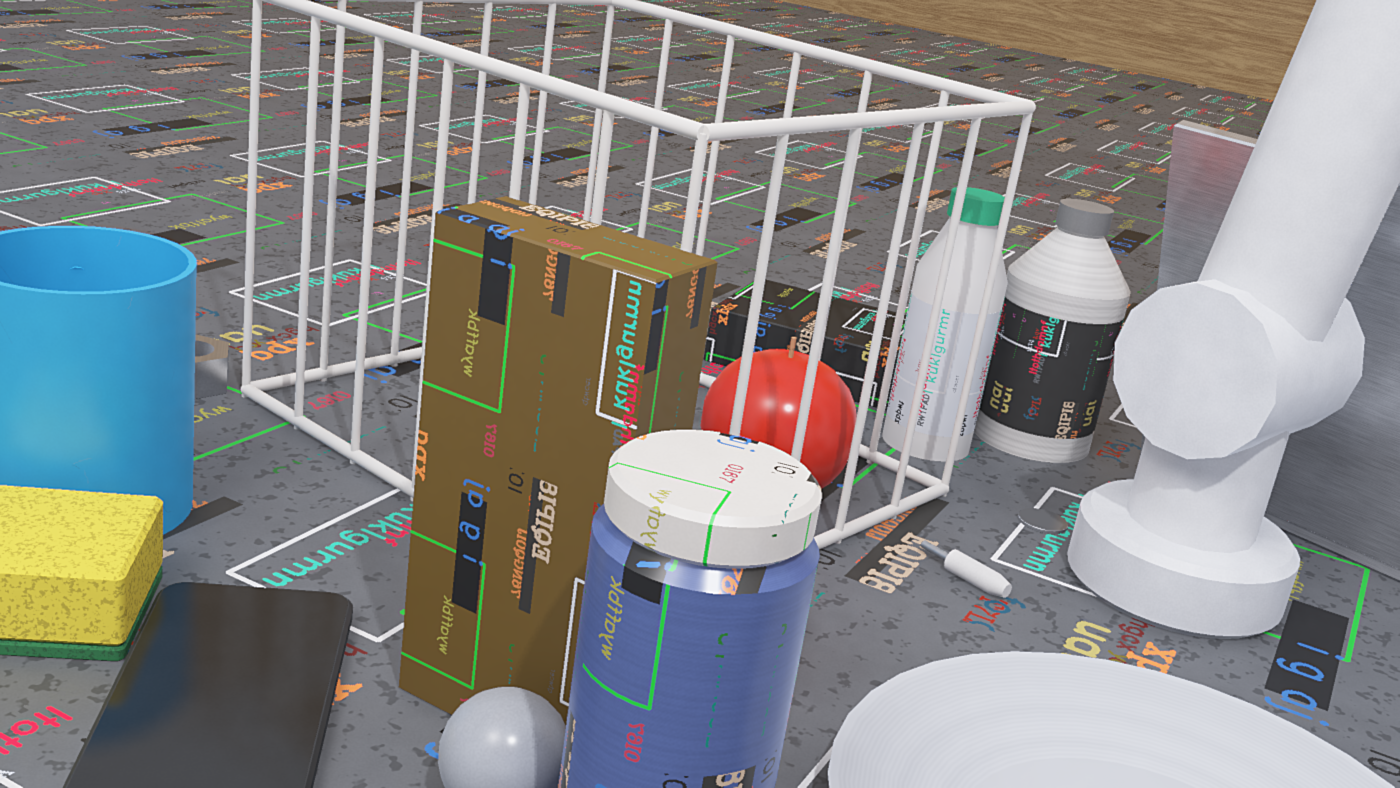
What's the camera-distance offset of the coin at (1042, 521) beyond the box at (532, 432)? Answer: 0.279 metres.
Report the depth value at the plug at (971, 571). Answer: 0.667 metres.
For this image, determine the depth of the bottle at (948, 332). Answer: 0.778 metres.
